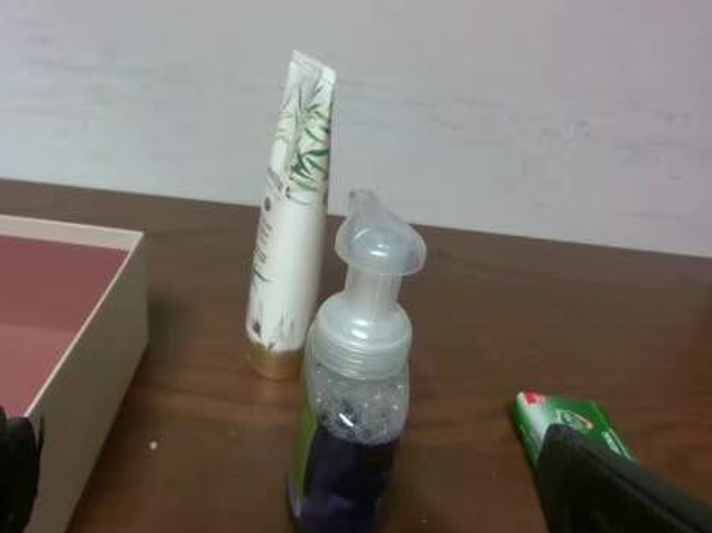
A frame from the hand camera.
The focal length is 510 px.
> If the items were listed from top to bottom as they appear in the image, would the white Pantene tube come after the green soap pack? Return JSON.
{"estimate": "no"}
> If this photo were cut into a left photo and a right photo, which one, left or right, would the green soap pack mostly be missing from? Return JSON.
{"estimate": "left"}
> If this photo is mirrored horizontally, which side of the white Pantene tube will the green soap pack be on, left or right? Return JSON.
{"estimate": "left"}
